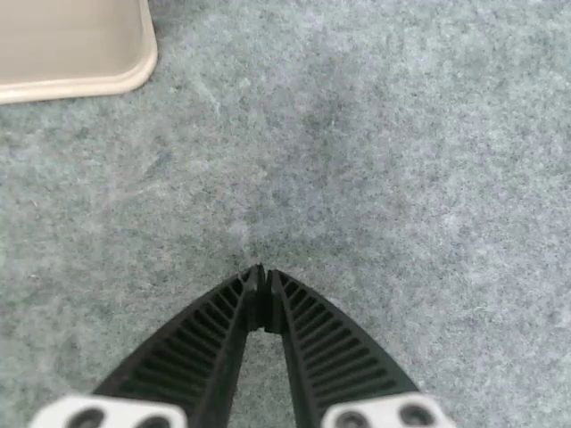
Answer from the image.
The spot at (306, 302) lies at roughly 109 mm from the camera.
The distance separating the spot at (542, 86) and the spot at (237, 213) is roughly 155 mm.
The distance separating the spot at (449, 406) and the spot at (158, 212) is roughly 126 mm.
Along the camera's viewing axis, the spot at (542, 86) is 189 mm out.
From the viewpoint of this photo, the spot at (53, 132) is 142 mm away.
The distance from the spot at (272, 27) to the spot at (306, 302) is 117 mm.
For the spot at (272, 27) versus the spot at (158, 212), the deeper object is the spot at (272, 27).
